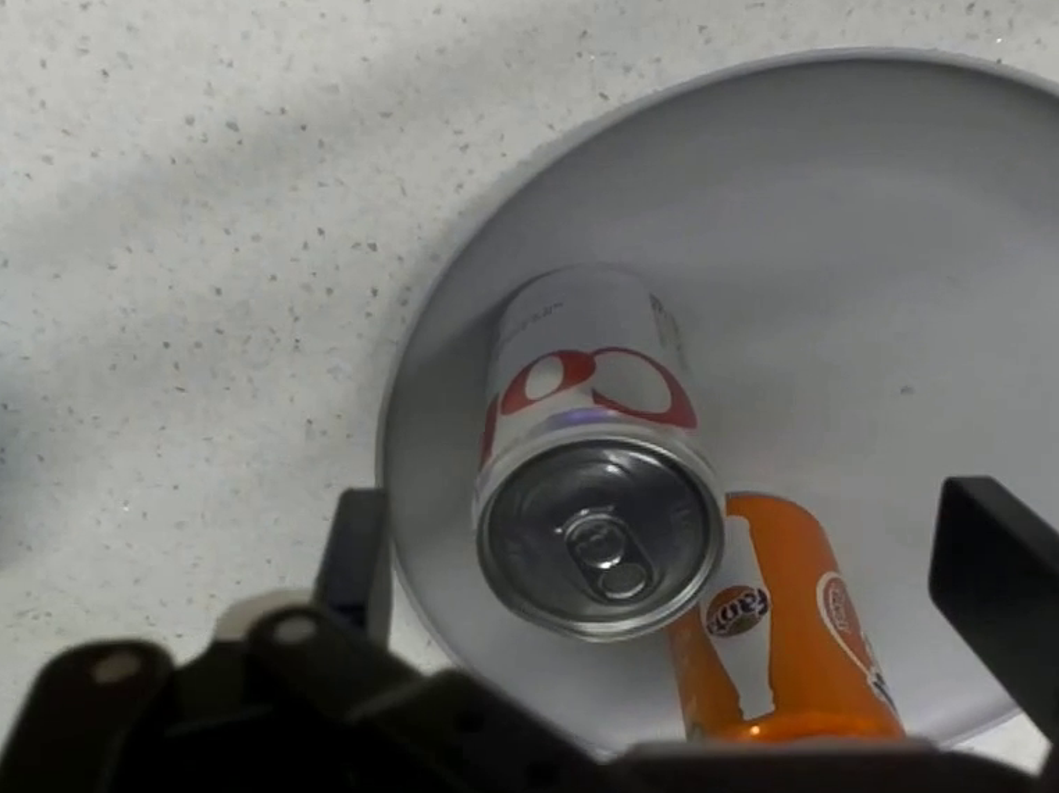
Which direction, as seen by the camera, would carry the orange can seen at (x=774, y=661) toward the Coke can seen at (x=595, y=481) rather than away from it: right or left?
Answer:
Left
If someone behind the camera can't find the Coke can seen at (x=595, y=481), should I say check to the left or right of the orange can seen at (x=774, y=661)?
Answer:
Left
